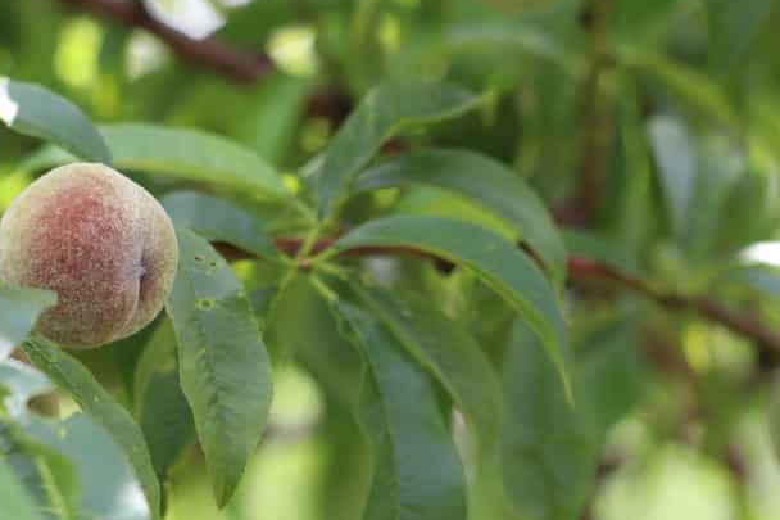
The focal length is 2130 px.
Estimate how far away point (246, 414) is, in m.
0.545
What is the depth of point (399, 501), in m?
0.581
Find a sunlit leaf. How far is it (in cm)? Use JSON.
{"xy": [220, 360], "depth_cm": 55.3}
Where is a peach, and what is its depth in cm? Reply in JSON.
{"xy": [89, 253], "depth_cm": 53.4}
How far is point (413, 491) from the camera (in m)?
0.582
